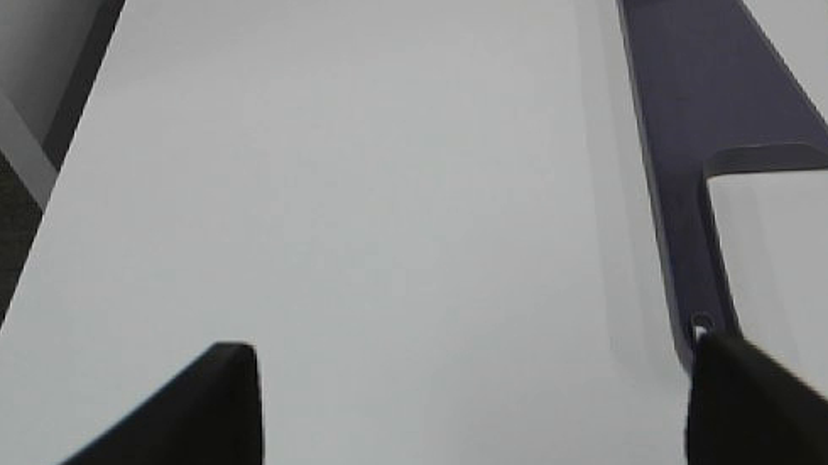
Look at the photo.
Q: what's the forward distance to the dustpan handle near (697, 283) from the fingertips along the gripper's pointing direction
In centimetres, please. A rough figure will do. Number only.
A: 28
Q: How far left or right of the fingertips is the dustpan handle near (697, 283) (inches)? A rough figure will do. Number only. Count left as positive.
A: -5
